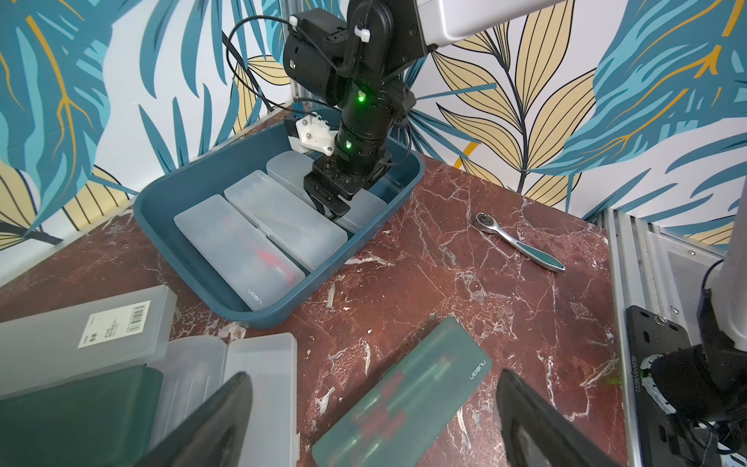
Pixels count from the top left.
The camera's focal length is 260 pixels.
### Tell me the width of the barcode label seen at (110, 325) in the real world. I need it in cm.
3.1 cm.

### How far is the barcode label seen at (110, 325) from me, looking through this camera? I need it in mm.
263 mm.

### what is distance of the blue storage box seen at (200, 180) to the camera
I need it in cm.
38.0 cm.

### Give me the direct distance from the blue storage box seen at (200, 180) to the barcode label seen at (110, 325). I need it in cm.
19.7 cm.

